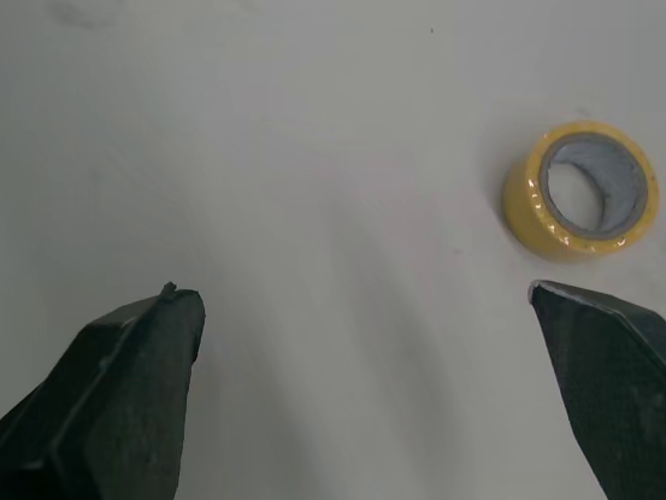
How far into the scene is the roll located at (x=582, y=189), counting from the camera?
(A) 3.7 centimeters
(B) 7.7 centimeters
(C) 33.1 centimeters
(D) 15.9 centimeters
(D) 15.9 centimeters
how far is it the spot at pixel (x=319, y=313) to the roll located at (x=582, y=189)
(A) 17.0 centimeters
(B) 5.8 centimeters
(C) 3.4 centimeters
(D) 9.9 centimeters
(D) 9.9 centimeters
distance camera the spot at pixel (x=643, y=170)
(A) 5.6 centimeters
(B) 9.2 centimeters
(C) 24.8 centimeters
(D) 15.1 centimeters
(D) 15.1 centimeters
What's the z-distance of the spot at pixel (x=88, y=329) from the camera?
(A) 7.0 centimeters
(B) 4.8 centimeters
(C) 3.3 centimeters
(A) 7.0 centimeters
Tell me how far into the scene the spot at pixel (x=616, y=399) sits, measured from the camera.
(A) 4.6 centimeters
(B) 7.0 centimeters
(B) 7.0 centimeters
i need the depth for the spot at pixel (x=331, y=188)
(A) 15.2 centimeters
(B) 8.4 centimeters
(A) 15.2 centimeters
